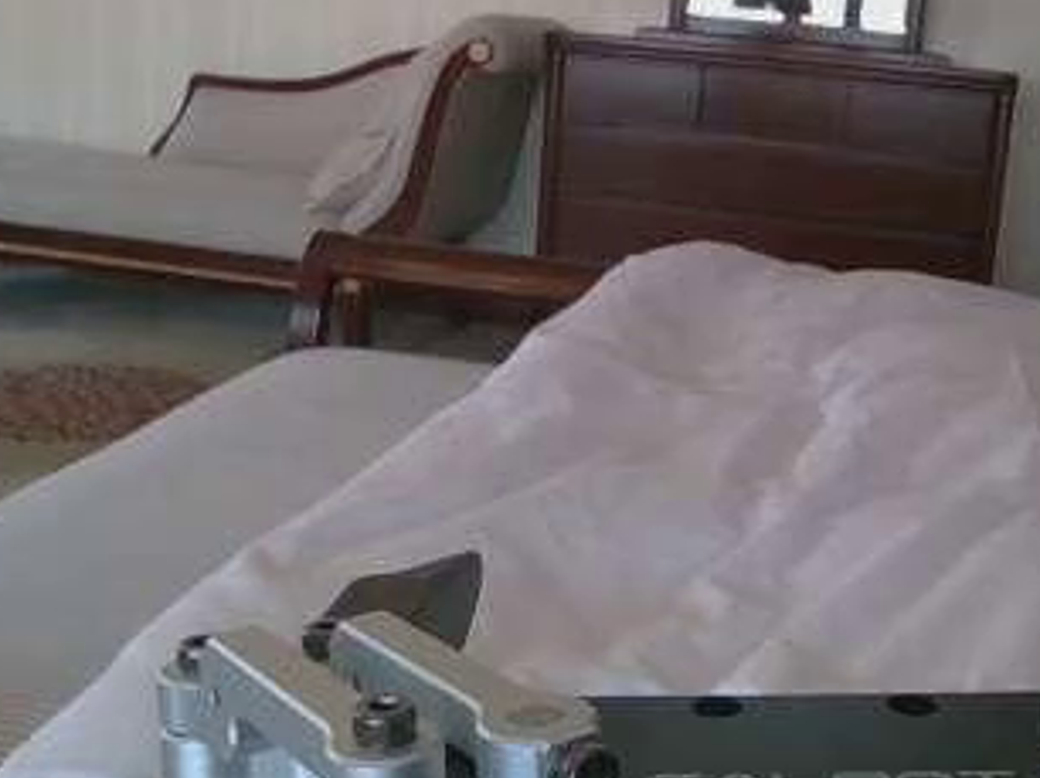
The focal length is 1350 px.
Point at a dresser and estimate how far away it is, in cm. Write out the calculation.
Position in the image: (827, 154)
Edges: (546, 143), (1005, 166)
Span in pixels = √((1005 - 546)² + (166 - 143)²) = 460 px
Actual span ≈ 111.4 cm
Distance = focal length × actual span / span in pixels = 1350 × 111.4 / 460 = 326.9 cm
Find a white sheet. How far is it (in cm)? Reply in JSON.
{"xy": [752, 473], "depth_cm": 97.0}
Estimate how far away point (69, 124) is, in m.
3.954
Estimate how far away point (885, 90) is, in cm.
319.5
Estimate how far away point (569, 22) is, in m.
3.722
